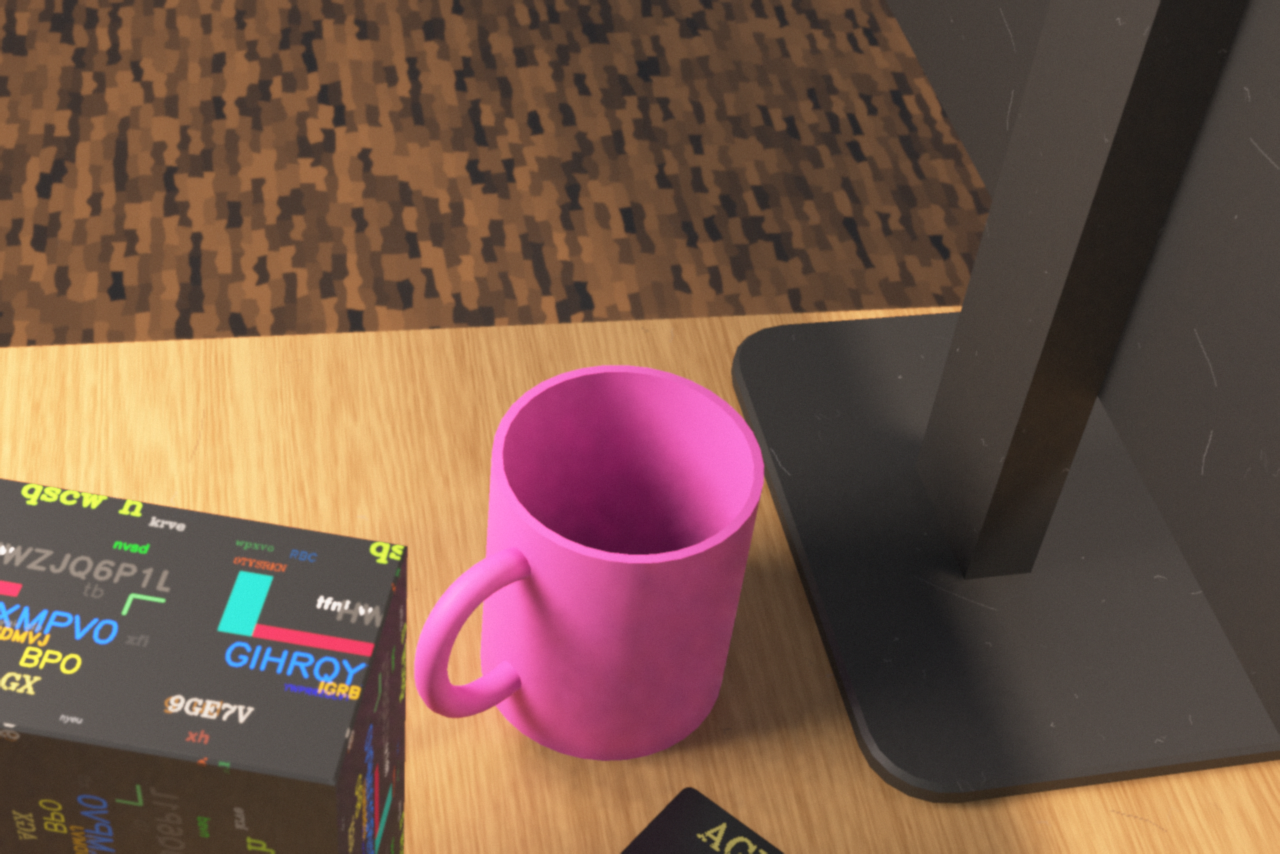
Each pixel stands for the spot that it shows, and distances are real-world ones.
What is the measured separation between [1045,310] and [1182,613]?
0.144 meters

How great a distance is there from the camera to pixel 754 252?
220.0cm

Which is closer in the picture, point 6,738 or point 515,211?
point 6,738

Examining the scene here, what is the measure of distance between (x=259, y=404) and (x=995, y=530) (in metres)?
0.271

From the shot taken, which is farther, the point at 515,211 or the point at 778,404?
the point at 515,211

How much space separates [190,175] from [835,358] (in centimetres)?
161.5

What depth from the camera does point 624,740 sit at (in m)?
0.590

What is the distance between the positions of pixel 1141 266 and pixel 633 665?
0.632 feet

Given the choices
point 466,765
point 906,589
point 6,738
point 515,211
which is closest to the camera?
point 6,738

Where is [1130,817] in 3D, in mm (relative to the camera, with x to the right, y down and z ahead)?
(157, 125, 601)

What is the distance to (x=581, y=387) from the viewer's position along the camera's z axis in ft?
1.916

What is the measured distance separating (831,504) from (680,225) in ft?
5.161

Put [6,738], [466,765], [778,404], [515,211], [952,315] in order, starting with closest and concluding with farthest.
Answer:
[6,738] → [466,765] → [778,404] → [952,315] → [515,211]

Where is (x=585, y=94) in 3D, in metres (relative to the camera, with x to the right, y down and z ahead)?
(-0.069, -0.424, 2.390)

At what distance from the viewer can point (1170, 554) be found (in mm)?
670

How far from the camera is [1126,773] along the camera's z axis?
60.5cm

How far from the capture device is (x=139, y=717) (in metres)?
0.385

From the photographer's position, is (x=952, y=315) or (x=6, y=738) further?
(x=952, y=315)

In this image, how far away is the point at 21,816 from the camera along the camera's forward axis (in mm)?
404

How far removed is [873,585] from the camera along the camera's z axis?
0.647 metres

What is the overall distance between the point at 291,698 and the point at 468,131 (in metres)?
1.970

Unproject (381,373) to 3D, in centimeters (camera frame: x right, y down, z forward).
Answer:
(-9.8, -2.0, 71.1)

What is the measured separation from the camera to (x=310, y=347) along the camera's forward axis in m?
0.717
